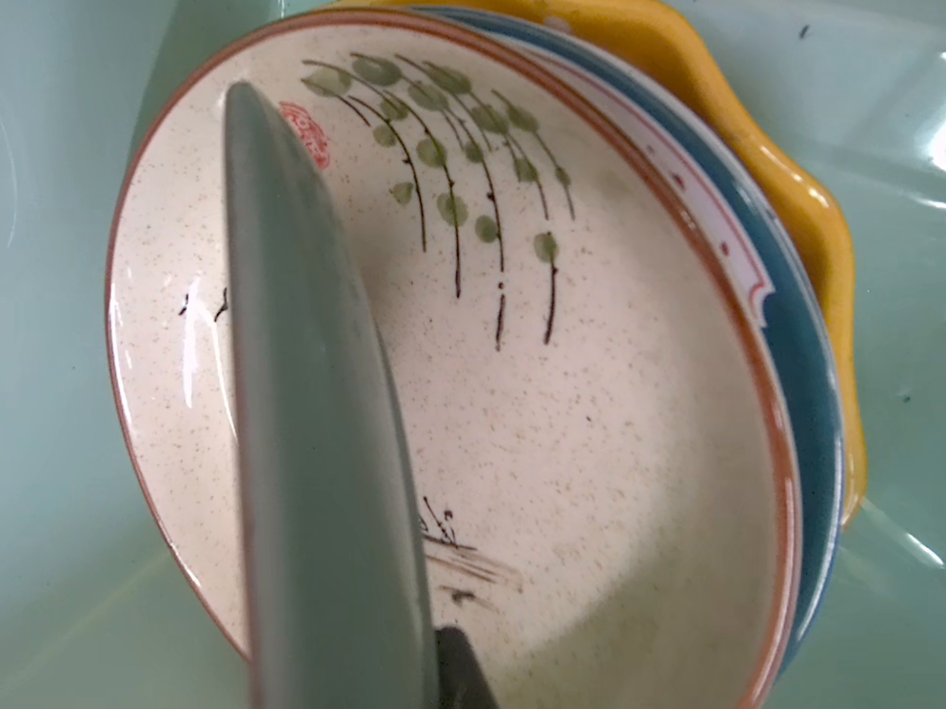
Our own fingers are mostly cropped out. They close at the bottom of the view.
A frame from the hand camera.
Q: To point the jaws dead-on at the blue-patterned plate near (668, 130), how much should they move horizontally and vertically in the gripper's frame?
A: 4.7 cm right, 6.3 cm up
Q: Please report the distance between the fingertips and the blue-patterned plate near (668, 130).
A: approximately 9.0 cm
